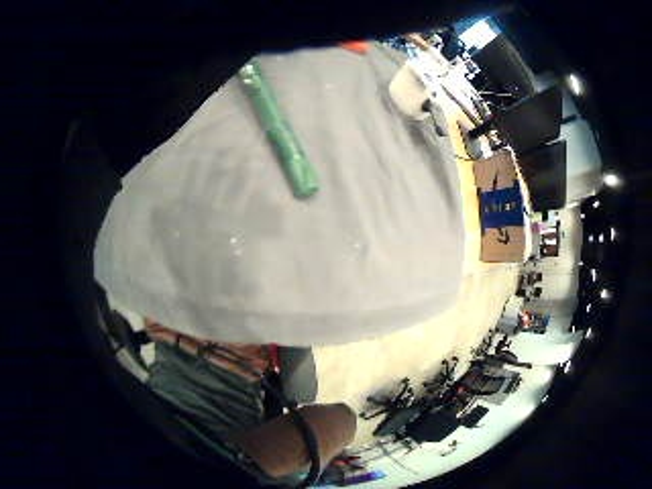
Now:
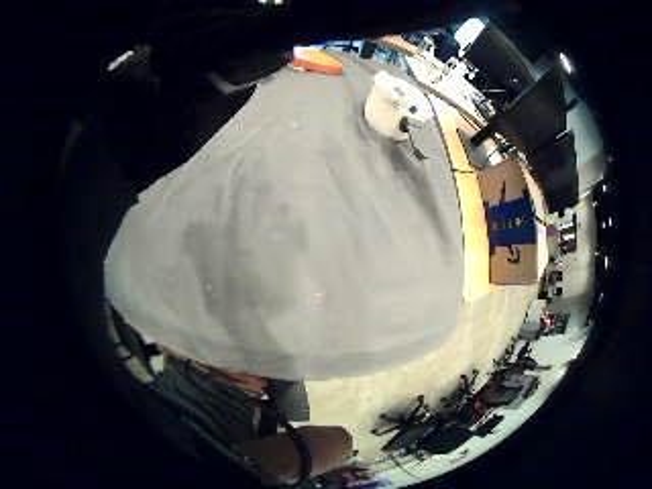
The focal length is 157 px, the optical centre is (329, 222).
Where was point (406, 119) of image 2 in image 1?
[429, 101]
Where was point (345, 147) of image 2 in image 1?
[374, 116]
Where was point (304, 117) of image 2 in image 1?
[337, 83]
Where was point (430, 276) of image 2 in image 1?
[440, 239]
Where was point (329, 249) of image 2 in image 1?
[364, 202]
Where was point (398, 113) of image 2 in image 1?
[422, 95]
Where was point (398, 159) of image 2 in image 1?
[417, 135]
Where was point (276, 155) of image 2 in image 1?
[314, 111]
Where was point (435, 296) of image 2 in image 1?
[443, 258]
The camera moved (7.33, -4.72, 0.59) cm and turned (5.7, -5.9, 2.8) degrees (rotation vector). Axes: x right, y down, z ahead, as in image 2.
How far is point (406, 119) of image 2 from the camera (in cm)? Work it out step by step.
Same point in image 1: (429, 101)
Lens distortion: too large to triangulate
Estimated depth ≈ 21.4 cm
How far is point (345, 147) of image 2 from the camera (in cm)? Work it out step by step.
Same point in image 1: (374, 116)
Lens distortion: too large to triangulate
Estimated depth ≈ 25.5 cm
